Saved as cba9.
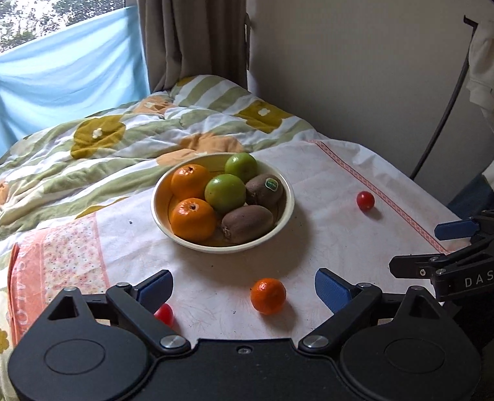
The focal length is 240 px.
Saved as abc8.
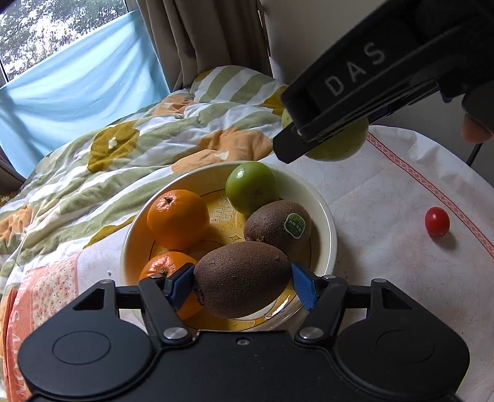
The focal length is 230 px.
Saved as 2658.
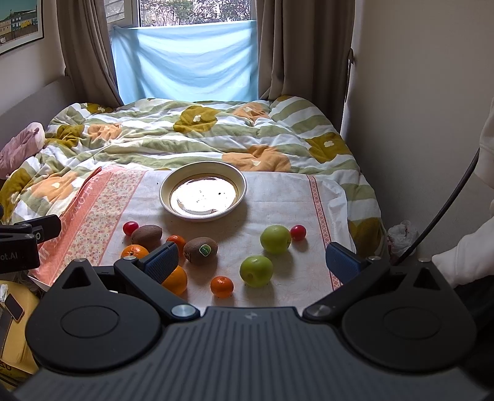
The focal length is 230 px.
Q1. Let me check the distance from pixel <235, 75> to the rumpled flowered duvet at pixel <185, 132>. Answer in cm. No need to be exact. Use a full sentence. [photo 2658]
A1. The rumpled flowered duvet at pixel <185, 132> lies at a distance from pixel <235, 75> of about 74 cm.

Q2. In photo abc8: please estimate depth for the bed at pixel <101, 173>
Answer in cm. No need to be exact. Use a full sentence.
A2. The bed at pixel <101, 173> has a depth from the camera of 69 cm.

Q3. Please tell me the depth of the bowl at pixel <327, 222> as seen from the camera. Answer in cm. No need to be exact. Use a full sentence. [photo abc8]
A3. The bowl at pixel <327, 222> appears at a camera distance of 19 cm.

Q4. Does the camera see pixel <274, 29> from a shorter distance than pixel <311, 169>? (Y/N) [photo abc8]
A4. N

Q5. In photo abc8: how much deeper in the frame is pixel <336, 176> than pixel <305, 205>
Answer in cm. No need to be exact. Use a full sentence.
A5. Behind pixel <305, 205>, at a greater camera distance, sits pixel <336, 176>, by 5 cm.

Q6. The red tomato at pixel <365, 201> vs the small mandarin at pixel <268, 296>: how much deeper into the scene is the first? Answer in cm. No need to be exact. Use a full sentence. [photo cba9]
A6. The distance from the camera to the red tomato at pixel <365, 201> exceeds that to the small mandarin at pixel <268, 296> by 13 cm.

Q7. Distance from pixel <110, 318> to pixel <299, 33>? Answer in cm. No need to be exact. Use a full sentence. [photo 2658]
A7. The distance separating pixel <299, 33> and pixel <110, 318> is roughly 148 cm.

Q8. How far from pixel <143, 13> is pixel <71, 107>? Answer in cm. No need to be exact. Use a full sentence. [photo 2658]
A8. The Euclidean distance from pixel <71, 107> to pixel <143, 13> measures 88 cm.

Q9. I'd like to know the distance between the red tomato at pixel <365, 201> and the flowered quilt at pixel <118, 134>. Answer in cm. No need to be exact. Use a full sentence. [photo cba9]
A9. The estimated distance from the flowered quilt at pixel <118, 134> to the red tomato at pixel <365, 201> is 83 cm.

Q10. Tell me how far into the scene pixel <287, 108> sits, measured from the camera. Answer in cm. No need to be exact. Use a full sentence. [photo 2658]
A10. The z-distance from the camera to pixel <287, 108> is 127 cm.

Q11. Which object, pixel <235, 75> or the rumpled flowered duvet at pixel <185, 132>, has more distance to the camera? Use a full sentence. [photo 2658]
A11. For pixel <235, 75> versus the rumpled flowered duvet at pixel <185, 132>, the deeper object is pixel <235, 75>.

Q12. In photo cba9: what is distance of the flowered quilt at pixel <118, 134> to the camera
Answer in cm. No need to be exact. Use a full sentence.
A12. The camera is separated from the flowered quilt at pixel <118, 134> by 79 cm.

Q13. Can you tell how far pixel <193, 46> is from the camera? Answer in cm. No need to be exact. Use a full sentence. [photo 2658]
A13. The estimated depth of pixel <193, 46> from the camera is 141 cm.

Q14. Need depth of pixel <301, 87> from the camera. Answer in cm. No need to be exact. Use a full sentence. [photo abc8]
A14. From where the picture was taken, pixel <301, 87> is about 6 cm away.

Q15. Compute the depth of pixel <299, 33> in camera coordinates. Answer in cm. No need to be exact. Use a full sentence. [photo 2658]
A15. The distance from the camera to pixel <299, 33> comes out to 112 cm.

